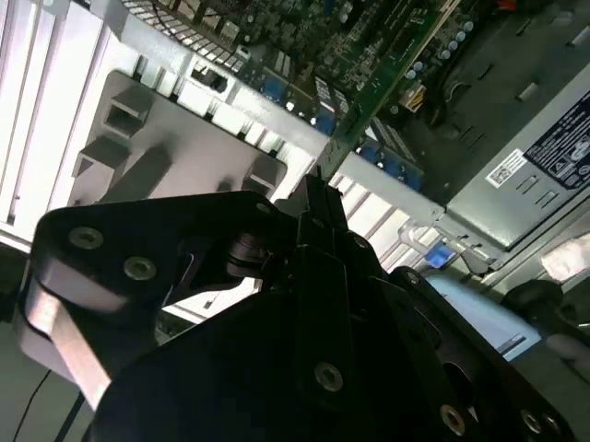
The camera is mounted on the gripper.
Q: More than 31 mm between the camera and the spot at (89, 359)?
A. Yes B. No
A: A.
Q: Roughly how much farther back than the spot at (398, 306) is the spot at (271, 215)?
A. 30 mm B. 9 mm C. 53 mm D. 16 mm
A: A.
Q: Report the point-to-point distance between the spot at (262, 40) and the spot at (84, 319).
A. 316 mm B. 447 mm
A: A.
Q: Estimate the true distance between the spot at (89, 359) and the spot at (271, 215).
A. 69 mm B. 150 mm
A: A.
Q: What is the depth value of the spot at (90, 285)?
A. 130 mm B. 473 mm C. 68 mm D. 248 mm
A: C.
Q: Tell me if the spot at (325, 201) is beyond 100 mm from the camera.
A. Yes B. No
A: A.
